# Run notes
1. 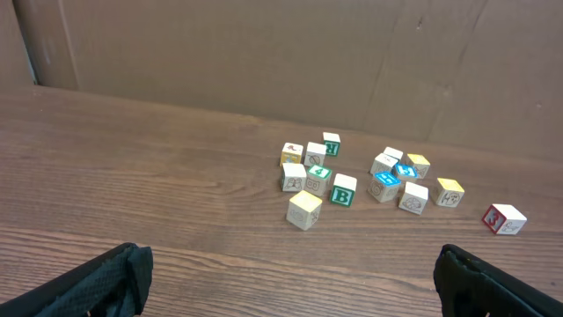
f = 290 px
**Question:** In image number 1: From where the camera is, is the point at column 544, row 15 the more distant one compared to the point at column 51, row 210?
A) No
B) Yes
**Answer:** B

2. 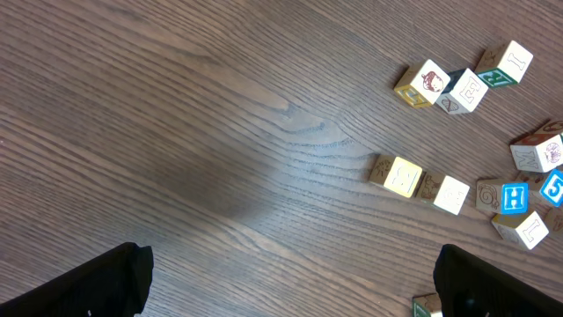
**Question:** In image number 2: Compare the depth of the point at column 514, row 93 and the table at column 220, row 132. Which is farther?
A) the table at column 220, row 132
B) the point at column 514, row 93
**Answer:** B

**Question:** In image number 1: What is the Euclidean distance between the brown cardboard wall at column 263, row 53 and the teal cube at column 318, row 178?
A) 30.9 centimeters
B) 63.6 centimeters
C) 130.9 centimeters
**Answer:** A

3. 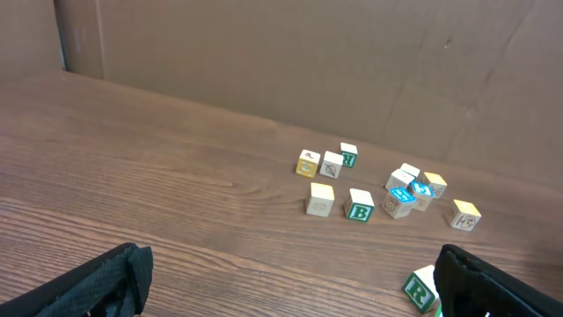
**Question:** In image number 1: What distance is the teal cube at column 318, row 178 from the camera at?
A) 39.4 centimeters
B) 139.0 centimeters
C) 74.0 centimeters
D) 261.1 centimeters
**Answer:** A

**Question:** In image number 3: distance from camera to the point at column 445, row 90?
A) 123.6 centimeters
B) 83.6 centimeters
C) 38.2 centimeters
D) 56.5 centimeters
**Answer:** D

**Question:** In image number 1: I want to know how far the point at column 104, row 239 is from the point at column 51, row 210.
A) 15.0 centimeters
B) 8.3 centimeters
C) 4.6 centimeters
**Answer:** B

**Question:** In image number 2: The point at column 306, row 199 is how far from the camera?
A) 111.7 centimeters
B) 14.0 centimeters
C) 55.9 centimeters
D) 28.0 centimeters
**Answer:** D

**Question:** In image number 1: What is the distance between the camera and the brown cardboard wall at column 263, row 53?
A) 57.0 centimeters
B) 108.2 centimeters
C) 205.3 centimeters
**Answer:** A

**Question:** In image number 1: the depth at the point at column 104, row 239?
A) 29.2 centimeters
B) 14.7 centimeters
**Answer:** A

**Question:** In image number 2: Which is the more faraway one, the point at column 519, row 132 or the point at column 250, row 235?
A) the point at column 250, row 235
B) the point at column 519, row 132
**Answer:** B

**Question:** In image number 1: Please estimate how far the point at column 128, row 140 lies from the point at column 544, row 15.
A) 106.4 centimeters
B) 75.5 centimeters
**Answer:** B

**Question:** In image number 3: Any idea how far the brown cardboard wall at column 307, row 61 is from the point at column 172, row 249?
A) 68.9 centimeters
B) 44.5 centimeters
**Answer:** B

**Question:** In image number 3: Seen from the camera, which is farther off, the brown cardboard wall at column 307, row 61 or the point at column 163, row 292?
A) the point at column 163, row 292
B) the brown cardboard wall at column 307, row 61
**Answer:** B

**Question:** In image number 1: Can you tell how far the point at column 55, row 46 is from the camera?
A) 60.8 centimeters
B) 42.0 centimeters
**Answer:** A

